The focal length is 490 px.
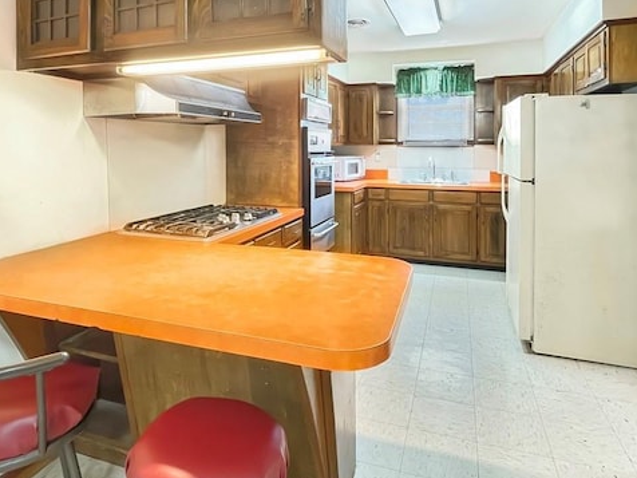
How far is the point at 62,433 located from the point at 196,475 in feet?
1.79

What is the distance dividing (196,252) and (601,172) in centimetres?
249

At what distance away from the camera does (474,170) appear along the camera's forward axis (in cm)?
611

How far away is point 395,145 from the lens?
20.9ft

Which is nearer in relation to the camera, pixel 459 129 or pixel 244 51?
pixel 244 51

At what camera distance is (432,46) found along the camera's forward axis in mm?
5802

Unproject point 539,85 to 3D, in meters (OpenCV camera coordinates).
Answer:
(2.41, -1.68, 5.47)

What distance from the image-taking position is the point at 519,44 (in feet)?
18.7

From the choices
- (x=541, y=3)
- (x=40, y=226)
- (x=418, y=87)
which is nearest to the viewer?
(x=40, y=226)

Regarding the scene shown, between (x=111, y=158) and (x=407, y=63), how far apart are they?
4.54 metres

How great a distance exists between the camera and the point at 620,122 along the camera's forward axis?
2.98 metres

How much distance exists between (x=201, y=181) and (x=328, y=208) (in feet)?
4.06

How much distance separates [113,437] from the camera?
215 centimetres

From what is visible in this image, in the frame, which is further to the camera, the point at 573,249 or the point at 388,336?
the point at 573,249

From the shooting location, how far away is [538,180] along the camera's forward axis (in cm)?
323

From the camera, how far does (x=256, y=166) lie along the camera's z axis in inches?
147

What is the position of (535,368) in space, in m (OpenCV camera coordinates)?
(1.33, 0.79, 3.11)

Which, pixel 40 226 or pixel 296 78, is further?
pixel 296 78

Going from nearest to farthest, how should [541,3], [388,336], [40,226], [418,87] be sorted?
[388,336], [40,226], [541,3], [418,87]

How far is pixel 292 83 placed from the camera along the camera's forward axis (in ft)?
11.9

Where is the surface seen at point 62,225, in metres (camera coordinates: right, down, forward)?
(-1.18, -0.06, 2.23)

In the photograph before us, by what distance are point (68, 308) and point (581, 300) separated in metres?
3.01

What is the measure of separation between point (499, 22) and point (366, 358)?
15.3 ft
